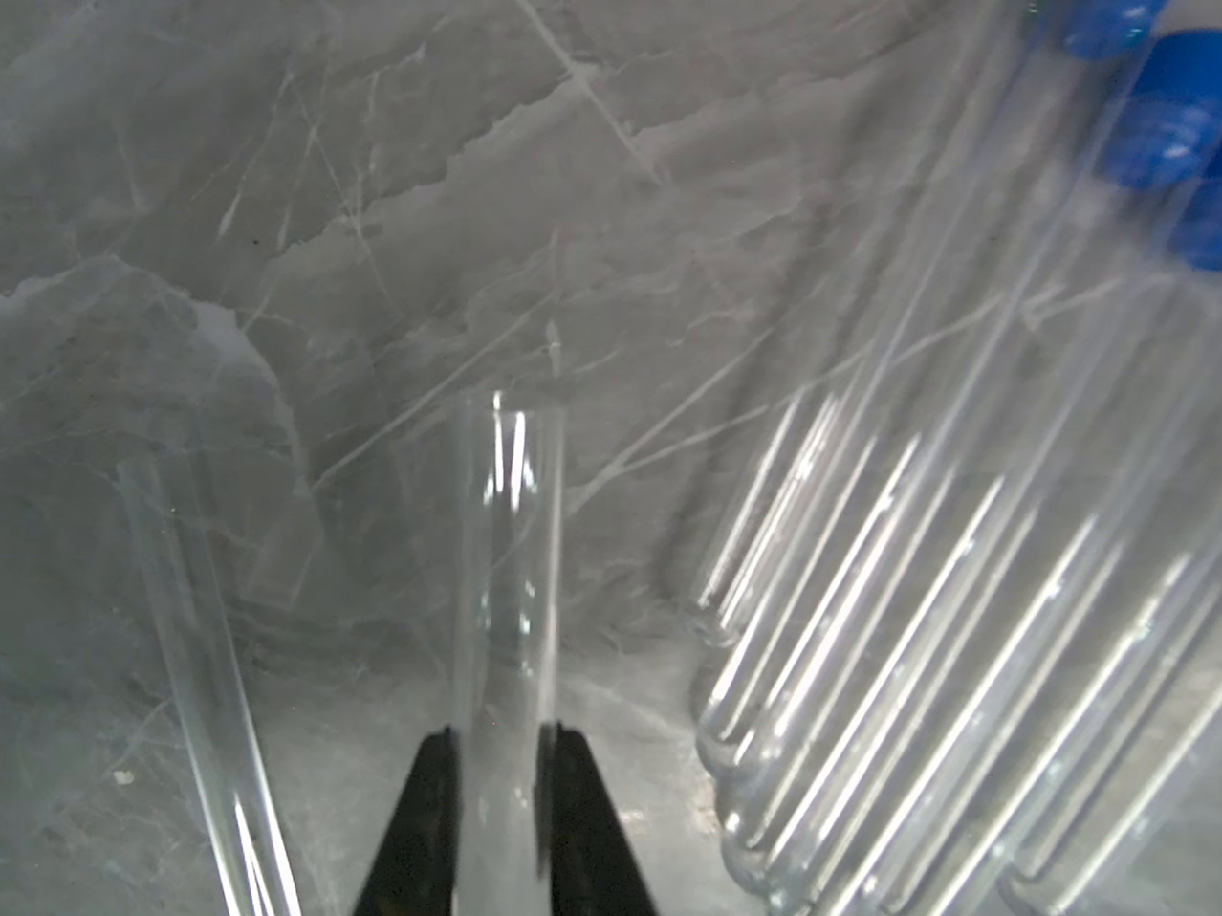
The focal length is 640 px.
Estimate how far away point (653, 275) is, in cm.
13.2
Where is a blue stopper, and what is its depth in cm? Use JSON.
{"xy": [1205, 65], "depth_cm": 10.0}
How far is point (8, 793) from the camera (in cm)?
17.5
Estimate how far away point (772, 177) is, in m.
0.126
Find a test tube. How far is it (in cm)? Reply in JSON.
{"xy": [510, 431], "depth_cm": 14.0}
